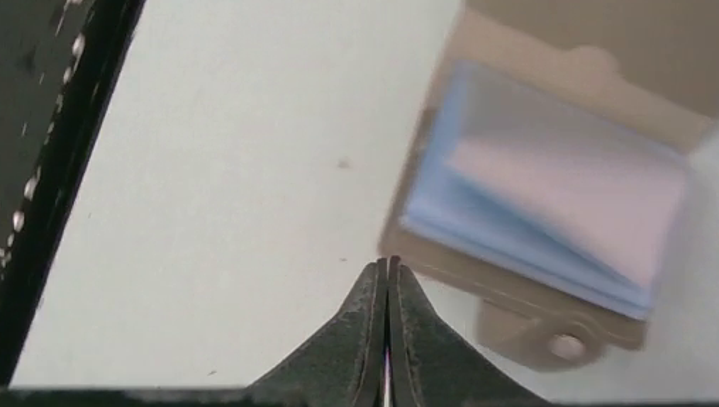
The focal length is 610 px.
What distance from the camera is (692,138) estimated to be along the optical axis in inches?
9.17

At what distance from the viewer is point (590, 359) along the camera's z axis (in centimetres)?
22.2

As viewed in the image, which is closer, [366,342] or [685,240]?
[366,342]

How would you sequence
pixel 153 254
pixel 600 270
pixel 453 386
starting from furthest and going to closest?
1. pixel 153 254
2. pixel 600 270
3. pixel 453 386

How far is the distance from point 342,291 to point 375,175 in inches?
1.82

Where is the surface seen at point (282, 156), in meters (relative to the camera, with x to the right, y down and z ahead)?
(-0.028, -0.017, 0.230)

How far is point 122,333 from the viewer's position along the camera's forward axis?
0.234 meters

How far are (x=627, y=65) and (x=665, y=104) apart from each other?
22 millimetres

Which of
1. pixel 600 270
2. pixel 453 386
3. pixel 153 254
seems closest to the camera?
pixel 453 386

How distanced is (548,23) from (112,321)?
0.195m

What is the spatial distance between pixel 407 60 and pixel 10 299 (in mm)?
172

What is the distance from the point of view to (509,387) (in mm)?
77

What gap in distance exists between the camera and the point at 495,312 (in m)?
0.227

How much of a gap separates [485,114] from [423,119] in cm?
2.7

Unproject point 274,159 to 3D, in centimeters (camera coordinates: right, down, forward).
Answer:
(-3.1, -1.6, 23.1)

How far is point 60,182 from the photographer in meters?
0.229

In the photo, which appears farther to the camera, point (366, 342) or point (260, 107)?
point (260, 107)

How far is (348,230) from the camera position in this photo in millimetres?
234

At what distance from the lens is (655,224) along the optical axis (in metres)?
0.218

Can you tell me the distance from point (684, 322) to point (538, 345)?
0.068m

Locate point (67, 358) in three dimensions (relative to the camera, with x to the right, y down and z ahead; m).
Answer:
(-0.110, 0.058, 0.234)

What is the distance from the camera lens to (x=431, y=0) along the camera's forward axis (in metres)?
0.227
